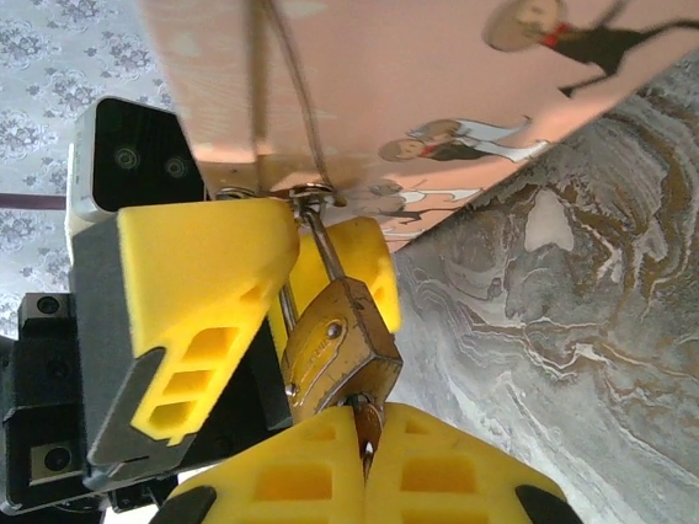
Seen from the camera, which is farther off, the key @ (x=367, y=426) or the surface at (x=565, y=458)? the surface at (x=565, y=458)
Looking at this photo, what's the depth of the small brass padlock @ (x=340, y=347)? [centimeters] approximately 9.7 centimeters
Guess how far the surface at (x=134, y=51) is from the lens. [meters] approximately 0.630 meters
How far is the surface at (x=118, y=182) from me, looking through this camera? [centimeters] approximately 15.6 centimeters
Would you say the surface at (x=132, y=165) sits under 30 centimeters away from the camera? yep
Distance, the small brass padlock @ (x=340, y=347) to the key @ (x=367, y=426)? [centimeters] approximately 1.8 centimeters
